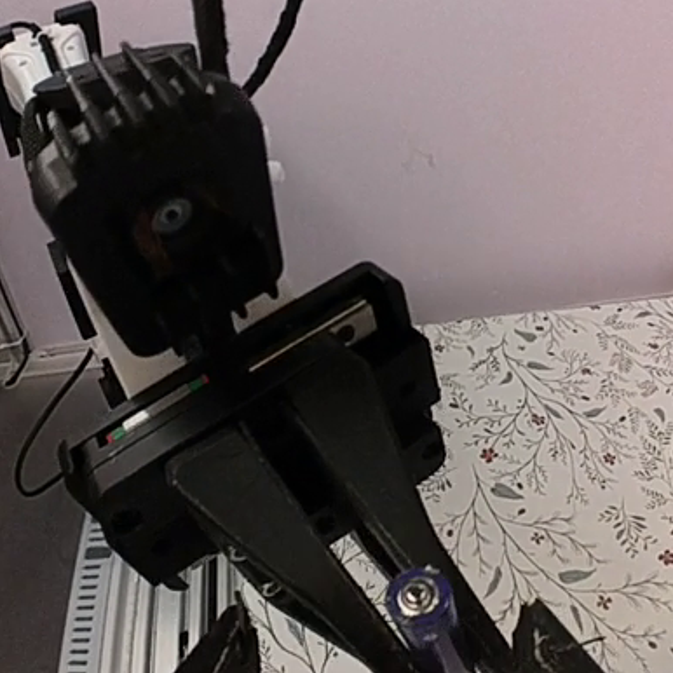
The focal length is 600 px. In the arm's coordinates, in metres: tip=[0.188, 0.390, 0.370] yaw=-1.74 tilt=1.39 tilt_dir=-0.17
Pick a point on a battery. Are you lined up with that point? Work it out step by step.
Battery: at (421, 598)
Where the gripper would land if lowered vertically: (385, 651)
Error right in the image ≈ 0.006 m
Error up in the image ≈ -0.001 m
Image right, in the arm's axes = (cos(yaw), sin(yaw)) = (cos(-1.74), sin(-1.74)) = (-0.168, -0.986)
Image up, in the arm's axes = (-sin(yaw), cos(yaw)) = (0.986, -0.168)
Move = error right * image right + error up * image up = 0.006 * (-0.168, -0.986) + (-0.001) * (0.986, -0.168) = (-0.002, -0.006) m
New position = tip + move = (0.188, 0.390) + (-0.002, -0.006) = (0.186, 0.384) m
Distance to move = sqrt((-0.002)^2 + (-0.006)^2) = 0.006 m
Lined up (within 0.02 m)? 0.006 < 0.02, so yes
